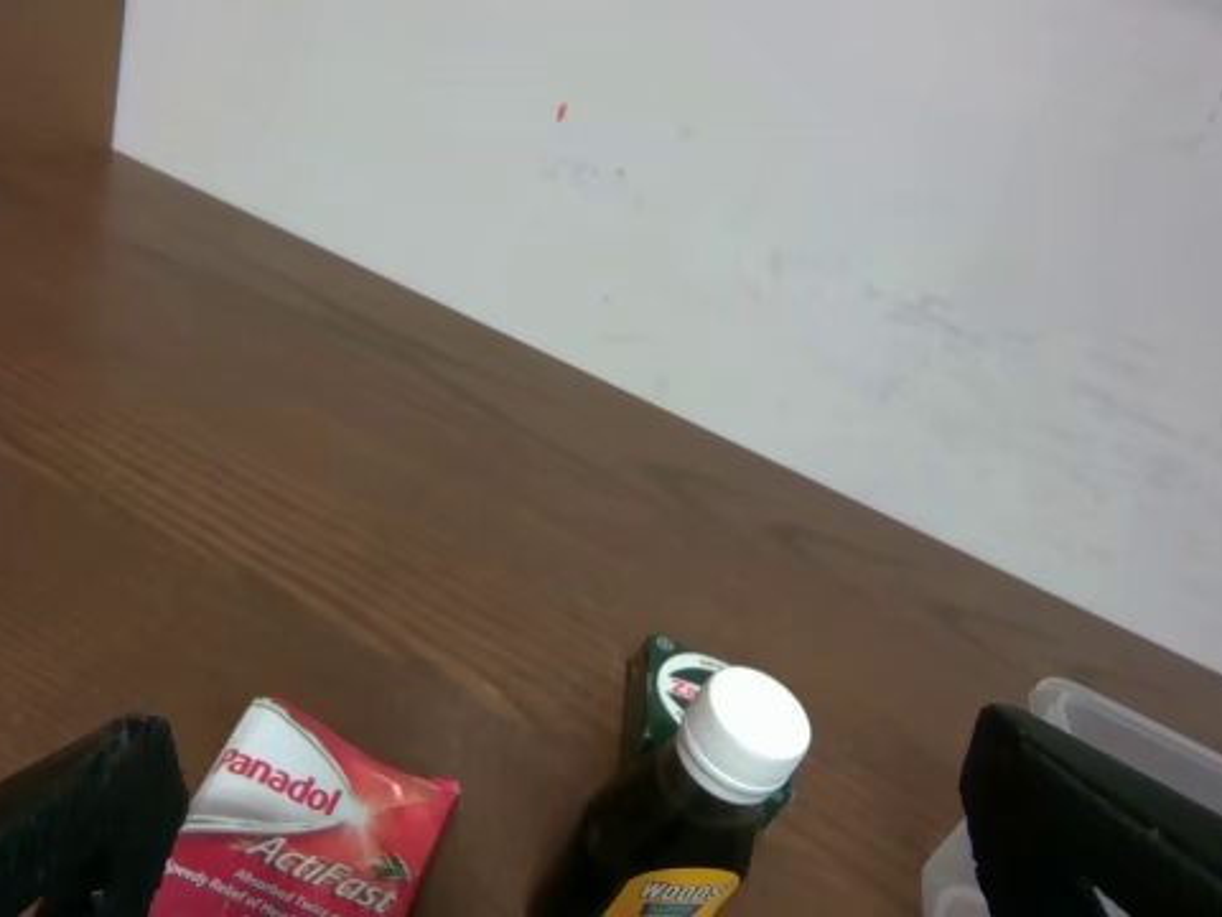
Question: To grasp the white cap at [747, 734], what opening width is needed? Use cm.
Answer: 2.9cm

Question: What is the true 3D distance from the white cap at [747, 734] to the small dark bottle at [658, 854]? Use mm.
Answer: 44mm

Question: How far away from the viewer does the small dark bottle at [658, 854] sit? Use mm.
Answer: 217mm

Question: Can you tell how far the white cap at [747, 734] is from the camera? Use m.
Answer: 0.203m

